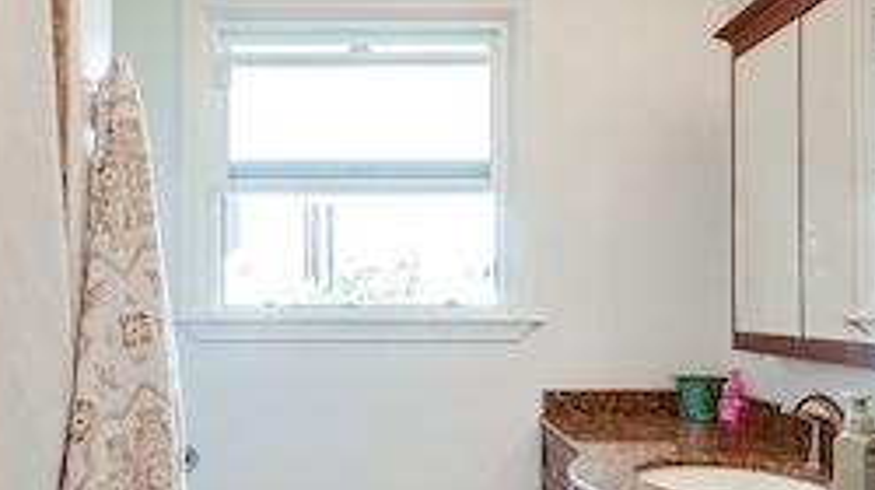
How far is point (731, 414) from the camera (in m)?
2.186
